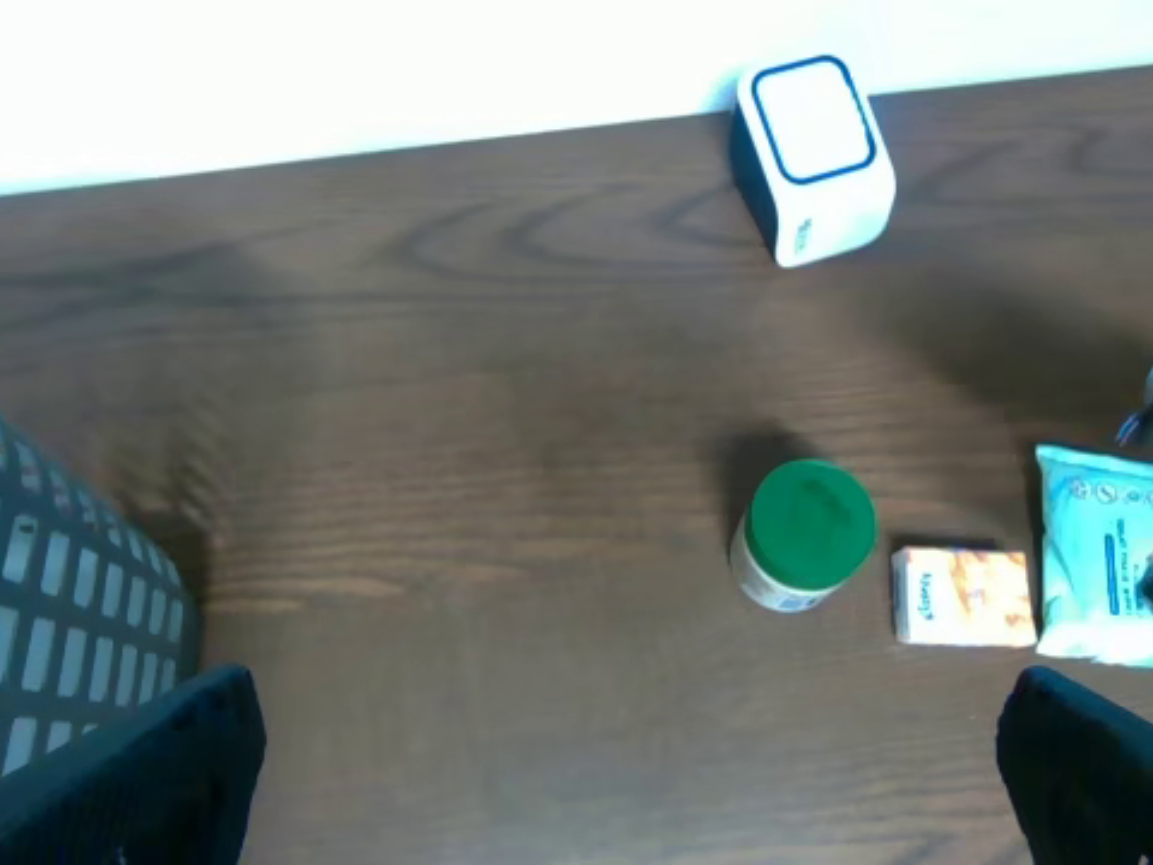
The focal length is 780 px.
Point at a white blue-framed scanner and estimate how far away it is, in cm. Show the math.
Pixel: (815, 176)
Endpoints: (778, 65), (840, 252)
Size in the image = sqrt((840 - 778)^2 + (252 - 65)^2) = 197 px
Real size: about 13.5 cm
Distance from the camera = focal length * real size / size in the image = 780 * 13.5 / 197 = 53.5 cm
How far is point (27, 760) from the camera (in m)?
0.29
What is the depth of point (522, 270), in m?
0.57
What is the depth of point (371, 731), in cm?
44.2
